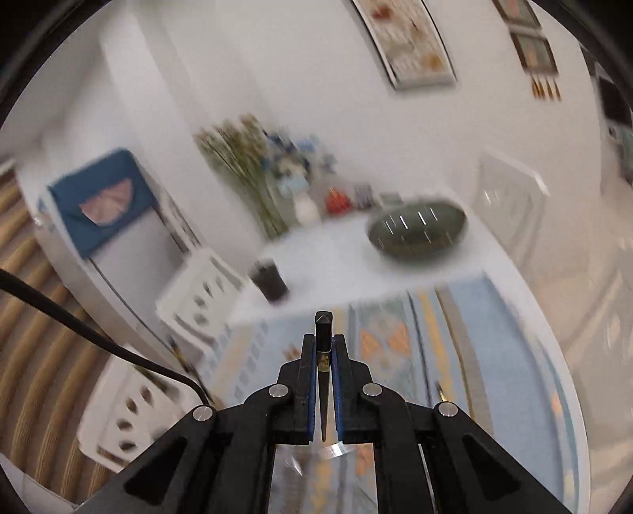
Would you say the point at (317,208) lies more than 0.4 metres from where the camera is?
A) Yes
B) No

A

Work out whether the point at (303,76) or the point at (261,112) is the more distant one.
A) the point at (303,76)
B) the point at (261,112)

B

Which is closest to the camera between the point at (351,315) and the point at (201,181)?
A) the point at (201,181)
B) the point at (351,315)

B

Say the depth of the point at (389,133).
A) 0.74 metres
B) 1.11 metres

A

How far from the camera would you say the point at (328,204) is?
A) 0.88 metres
B) 1.32 metres
C) 1.99 metres
D) 0.59 metres

A

